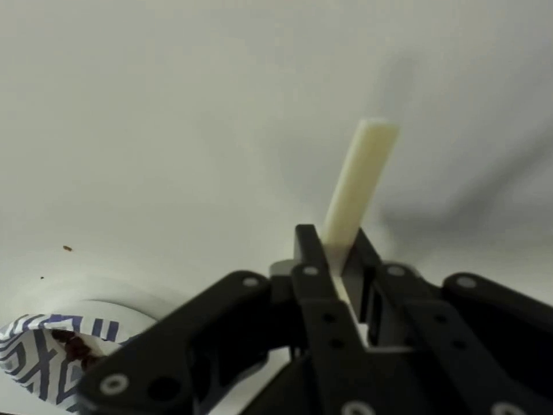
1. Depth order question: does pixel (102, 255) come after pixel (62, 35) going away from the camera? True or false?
True.
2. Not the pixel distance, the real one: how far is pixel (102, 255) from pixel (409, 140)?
Approximately 17.3 centimetres.
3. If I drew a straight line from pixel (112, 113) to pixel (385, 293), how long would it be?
Approximately 12.6 centimetres.
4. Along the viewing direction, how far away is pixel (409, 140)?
Approximately 16.1 centimetres.
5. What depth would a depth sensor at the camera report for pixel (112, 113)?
Approximately 17.0 centimetres.
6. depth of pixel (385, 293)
Approximately 12.0 centimetres.
